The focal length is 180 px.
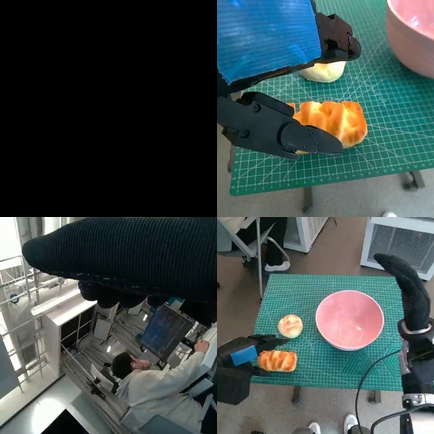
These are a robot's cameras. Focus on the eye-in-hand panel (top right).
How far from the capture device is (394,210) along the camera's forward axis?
0.737 meters

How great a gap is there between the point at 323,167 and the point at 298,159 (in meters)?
0.033

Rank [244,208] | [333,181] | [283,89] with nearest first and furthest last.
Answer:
[333,181] → [283,89] → [244,208]

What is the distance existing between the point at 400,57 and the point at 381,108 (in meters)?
0.083

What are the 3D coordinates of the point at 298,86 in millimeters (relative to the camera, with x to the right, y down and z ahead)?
(-43, -35, 281)

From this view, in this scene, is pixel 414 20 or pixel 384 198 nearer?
pixel 414 20

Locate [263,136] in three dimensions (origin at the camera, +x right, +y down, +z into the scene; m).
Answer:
(-0.031, 0.014, 0.087)

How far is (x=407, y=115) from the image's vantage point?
10.05 inches

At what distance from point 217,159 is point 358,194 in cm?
69.9

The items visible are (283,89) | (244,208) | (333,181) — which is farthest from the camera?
(244,208)

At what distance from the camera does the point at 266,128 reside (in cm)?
8.8

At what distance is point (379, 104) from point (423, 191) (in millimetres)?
726

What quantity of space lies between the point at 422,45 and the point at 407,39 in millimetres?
21

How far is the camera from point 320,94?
0.274 metres

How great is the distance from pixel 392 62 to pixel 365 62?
1.92 inches

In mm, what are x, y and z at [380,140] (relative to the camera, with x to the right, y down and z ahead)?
(73, 43, 235)

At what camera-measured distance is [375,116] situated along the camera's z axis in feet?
0.833

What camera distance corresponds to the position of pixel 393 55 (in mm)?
324

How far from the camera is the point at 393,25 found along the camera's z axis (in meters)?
0.234

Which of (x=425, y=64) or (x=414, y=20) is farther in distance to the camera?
(x=414, y=20)

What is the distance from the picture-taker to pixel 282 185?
0.206 metres

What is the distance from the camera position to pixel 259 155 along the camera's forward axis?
22.4 centimetres

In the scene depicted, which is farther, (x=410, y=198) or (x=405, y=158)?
(x=410, y=198)
